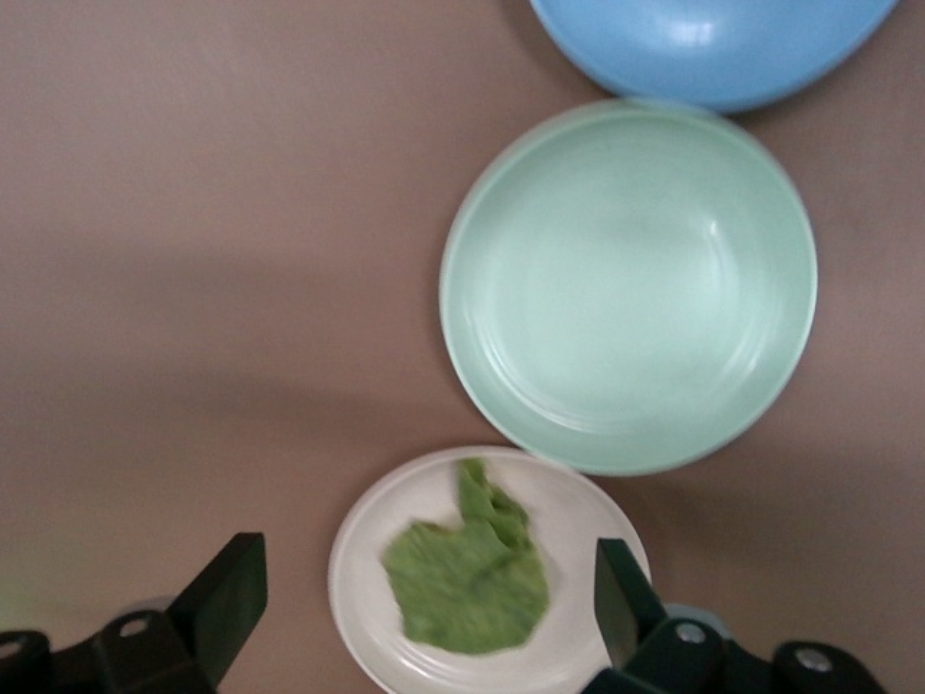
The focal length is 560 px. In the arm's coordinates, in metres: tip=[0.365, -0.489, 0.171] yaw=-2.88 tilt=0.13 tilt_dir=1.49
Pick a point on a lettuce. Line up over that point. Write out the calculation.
Lettuce: pixel (469, 571)
Spot straight below the gripper: (462, 393)
Gap right in the image ~ 0.002 m
Gap up in the image ~ -0.110 m
Image right, in the arm's axes = (cos(yaw), sin(yaw)) = (cos(-2.88), sin(-2.88)) = (-0.966, -0.259)
Image up, in the arm's axes = (-sin(yaw), cos(yaw)) = (0.259, -0.966)
Move = gap right * image right + gap up * image up = 0.002 * (-0.966, -0.259) + (-0.110) * (0.259, -0.966) = (-0.030, 0.106) m
New position = tip + move = (0.365, -0.489) + (-0.030, 0.106) = (0.335, -0.383) m
Distance to move = sqrt((-0.030)**2 + 0.106**2) = 0.110 m
Already lined up (within 0.02 m)? 0.110 >= 0.02, so no
